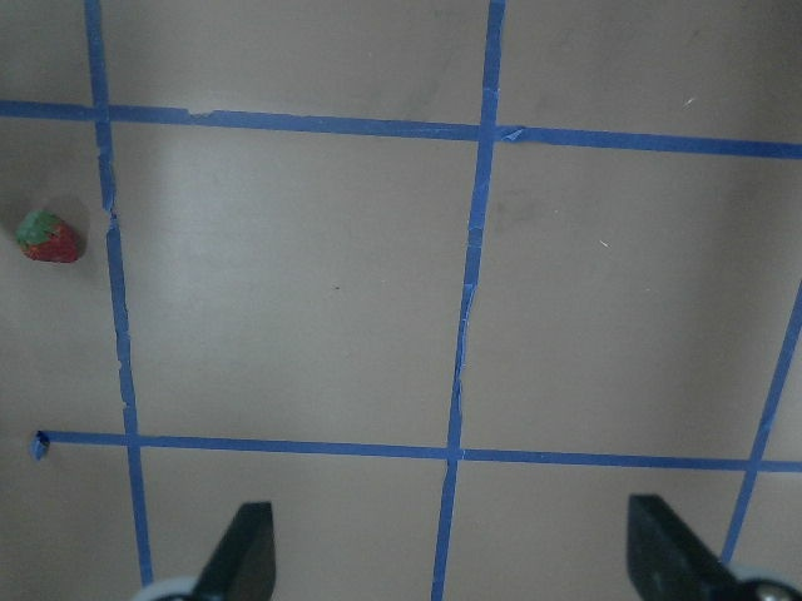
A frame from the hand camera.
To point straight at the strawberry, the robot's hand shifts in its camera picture up.
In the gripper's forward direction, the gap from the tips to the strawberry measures 21 cm.
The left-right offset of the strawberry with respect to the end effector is 24 cm to the left.
